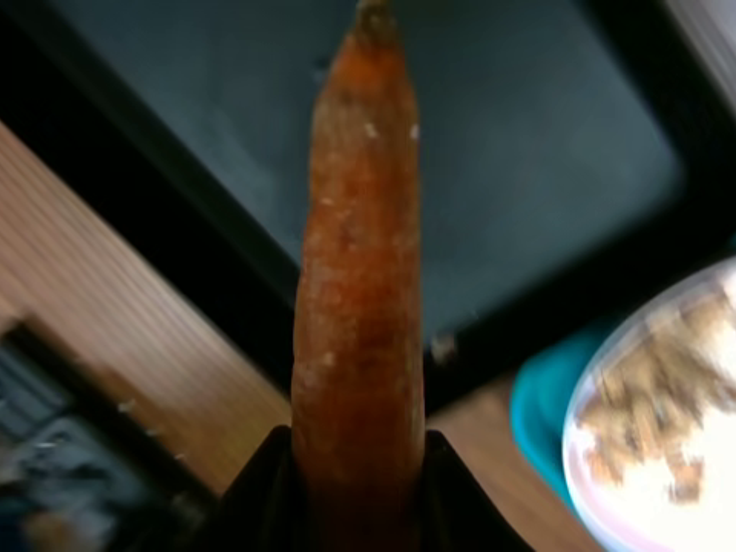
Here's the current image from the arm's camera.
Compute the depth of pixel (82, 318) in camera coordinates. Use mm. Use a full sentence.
In this image, the depth of pixel (82, 318) is roughly 259 mm.
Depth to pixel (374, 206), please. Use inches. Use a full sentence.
The distance between the lens and pixel (374, 206) is 3.1 in.
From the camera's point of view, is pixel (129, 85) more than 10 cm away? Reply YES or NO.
YES.
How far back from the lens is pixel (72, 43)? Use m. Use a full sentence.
Relative to the camera, pixel (72, 43) sits at a depth of 0.199 m.
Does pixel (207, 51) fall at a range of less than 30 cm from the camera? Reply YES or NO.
YES.
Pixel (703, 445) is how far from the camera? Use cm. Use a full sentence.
Pixel (703, 445) lies at roughly 22.5 cm from the camera.
